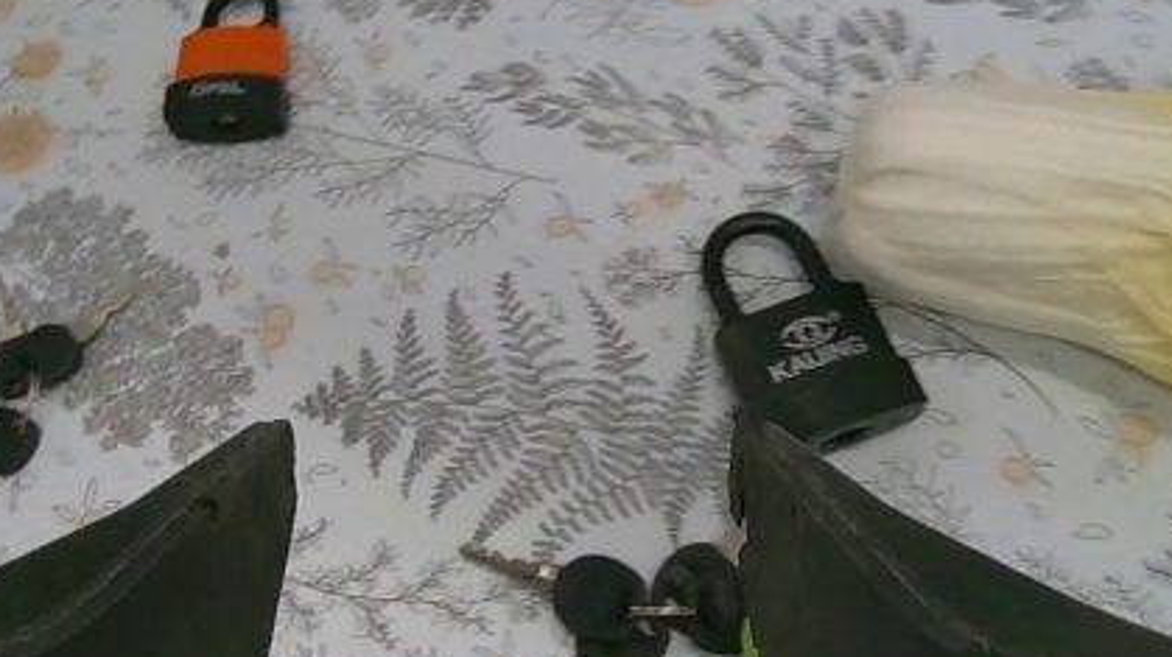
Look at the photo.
In image coordinates where x increases rightward, what sign, negative or positive, does the horizontal displacement from the black padlock at (815, 364) to the orange OPEL padlock at (230, 85) have?
negative

If the black padlock at (815, 364) were turned to face toward the key at (6, 440), which way would it face in the image, right or left?
left

If the robot collected items in top-down order as shown in the photo, which of the black padlock at (815, 364) or the orange OPEL padlock at (230, 85) would be collected earlier?
the orange OPEL padlock

Would moving the orange OPEL padlock at (230, 85) a bit to the right, as the camera sees it, bring it sideways closer to the key at (6, 440)?
no

If you spun the picture half a turn, which of the black padlock at (815, 364) or the orange OPEL padlock at (230, 85) would sit higher in the frame?
the black padlock

